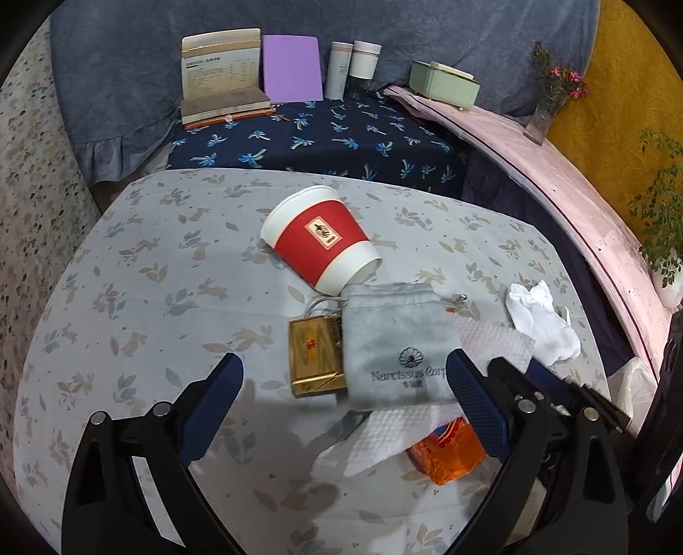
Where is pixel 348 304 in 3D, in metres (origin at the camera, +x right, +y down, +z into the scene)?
(0.004, 0.018, 0.177)

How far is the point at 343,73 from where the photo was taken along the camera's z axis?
59.9cm

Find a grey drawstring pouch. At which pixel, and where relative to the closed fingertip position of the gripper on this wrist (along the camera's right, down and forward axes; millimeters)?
(397, 342), offset (31, 2, 12)

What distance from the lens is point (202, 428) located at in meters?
0.07

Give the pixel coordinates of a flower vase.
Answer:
(547, 107)

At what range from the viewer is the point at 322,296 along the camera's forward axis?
0.21m

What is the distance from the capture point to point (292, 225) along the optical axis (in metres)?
0.20

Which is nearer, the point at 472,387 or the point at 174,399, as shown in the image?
the point at 472,387

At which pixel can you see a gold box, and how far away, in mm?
(316, 359), 142 mm

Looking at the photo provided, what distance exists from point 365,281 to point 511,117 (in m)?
1.21

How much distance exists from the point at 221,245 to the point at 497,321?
0.886 feet

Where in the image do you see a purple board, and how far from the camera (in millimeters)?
(293, 68), 538 millimeters

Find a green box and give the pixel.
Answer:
[444, 83]

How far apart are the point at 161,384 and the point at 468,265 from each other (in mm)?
297

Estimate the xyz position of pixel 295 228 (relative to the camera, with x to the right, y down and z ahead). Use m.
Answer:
(-0.037, -0.039, 0.202)

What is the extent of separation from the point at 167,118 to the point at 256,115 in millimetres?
273

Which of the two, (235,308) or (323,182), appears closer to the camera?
(235,308)

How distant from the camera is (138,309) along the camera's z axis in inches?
6.78

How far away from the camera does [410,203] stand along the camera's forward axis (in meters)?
0.30

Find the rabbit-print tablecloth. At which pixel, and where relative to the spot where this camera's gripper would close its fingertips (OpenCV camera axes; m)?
(162, 299), offset (-0.150, -0.016, 0.052)

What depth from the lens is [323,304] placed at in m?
0.20

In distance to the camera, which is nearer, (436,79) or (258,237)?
(258,237)

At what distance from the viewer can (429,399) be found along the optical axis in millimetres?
130
